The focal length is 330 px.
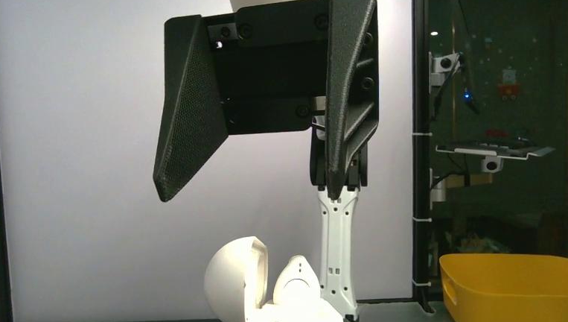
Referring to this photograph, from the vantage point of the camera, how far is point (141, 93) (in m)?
0.785

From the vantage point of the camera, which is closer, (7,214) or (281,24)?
(281,24)

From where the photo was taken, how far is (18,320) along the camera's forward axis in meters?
0.823

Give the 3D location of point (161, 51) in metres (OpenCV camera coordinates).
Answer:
(-0.289, -0.260, 0.775)

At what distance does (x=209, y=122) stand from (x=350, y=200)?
0.359 metres

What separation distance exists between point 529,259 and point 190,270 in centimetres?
81.6

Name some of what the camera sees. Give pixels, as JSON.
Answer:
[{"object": "lid", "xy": [235, 280]}]

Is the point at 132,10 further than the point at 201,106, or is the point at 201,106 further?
the point at 132,10

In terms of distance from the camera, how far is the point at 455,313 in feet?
2.157

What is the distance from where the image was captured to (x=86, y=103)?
78.8 centimetres

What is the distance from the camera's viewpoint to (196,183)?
2.622 feet

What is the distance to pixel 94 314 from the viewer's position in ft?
2.684

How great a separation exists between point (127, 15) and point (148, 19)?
4.9 cm

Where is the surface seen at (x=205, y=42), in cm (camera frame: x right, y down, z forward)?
(-4.0, -6.0, 16.6)

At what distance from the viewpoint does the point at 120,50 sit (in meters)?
0.776

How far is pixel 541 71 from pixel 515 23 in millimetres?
285

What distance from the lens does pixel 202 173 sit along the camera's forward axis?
31.39 inches

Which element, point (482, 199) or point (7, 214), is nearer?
point (7, 214)
